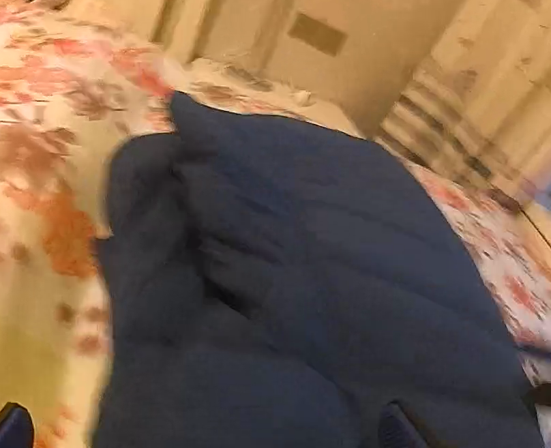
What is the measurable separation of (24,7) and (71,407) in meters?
0.507

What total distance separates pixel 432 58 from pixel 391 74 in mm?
268

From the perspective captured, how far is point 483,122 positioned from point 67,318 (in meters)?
1.099

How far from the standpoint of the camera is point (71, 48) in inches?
15.39

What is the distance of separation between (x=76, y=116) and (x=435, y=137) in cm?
105.7

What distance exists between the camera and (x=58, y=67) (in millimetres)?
345

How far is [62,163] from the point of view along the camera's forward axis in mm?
271

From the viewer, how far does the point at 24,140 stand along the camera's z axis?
25.5cm

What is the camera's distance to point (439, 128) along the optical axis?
1.138 metres

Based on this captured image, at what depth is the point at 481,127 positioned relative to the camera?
3.302 ft

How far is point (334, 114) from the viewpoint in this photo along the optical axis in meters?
1.302

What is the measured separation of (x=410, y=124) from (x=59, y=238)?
1.106 meters

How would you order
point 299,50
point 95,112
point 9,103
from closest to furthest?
point 9,103, point 95,112, point 299,50

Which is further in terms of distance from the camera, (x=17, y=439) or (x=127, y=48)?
(x=127, y=48)

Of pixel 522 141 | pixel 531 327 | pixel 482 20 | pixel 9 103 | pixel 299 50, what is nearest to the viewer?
pixel 9 103

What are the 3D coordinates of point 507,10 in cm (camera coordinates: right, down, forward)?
(67.9, -62.5, 95.2)

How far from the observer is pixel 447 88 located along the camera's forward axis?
1088 mm

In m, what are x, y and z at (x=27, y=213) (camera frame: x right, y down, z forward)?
(-0.147, -0.011, 0.220)

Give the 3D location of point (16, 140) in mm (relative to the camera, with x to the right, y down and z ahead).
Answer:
(-177, -65, 250)

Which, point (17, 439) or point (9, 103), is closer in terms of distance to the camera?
point (17, 439)

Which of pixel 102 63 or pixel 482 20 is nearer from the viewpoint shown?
pixel 102 63

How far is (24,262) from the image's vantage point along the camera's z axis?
19.9 centimetres

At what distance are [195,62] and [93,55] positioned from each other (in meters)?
0.838
